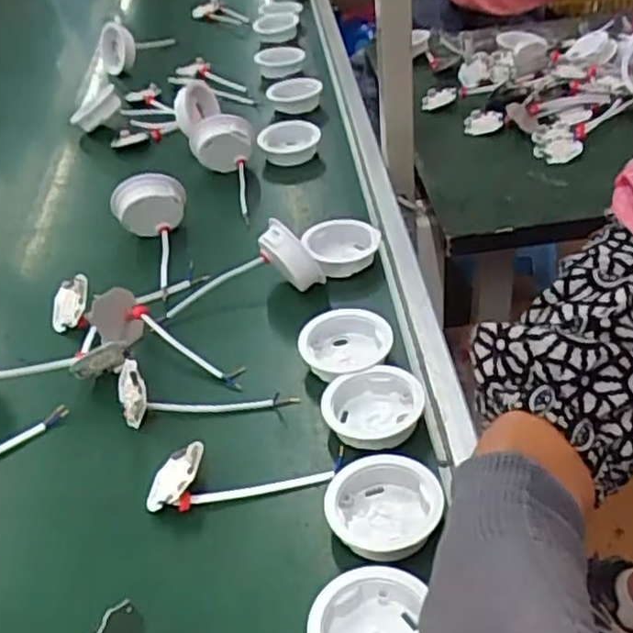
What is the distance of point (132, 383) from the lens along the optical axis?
0.53 metres

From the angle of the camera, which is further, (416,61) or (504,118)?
(416,61)

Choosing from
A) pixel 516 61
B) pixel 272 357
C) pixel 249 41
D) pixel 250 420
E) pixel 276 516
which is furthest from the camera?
pixel 249 41

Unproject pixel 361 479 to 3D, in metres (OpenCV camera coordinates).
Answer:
(0.030, 0.107, 0.473)

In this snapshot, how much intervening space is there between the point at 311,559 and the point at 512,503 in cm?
22.4

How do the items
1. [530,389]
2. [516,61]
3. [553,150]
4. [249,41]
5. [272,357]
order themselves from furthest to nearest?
1. [249,41]
2. [516,61]
3. [553,150]
4. [272,357]
5. [530,389]

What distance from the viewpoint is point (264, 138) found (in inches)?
34.47

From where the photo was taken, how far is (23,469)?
0.53 metres

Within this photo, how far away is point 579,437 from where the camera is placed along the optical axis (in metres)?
0.30

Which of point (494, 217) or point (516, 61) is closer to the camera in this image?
point (494, 217)

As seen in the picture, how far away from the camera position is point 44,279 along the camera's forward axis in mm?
717

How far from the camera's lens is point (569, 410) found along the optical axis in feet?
1.00

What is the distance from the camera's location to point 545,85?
1039mm

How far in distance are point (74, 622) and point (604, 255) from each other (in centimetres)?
37.0

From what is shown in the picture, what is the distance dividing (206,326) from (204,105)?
1.215 ft

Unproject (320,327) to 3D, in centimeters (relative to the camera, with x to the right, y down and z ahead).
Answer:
(0.3, 0.9, 58.8)

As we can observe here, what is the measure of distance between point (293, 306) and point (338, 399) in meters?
0.14

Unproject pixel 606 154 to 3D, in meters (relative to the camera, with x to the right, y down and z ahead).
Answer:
(0.359, -0.200, 0.893)

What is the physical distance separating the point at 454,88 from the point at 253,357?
2.093ft

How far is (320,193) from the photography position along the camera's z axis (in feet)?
2.75

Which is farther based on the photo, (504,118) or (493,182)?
(504,118)

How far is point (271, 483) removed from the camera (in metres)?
0.49

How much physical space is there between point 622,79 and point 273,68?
0.50m
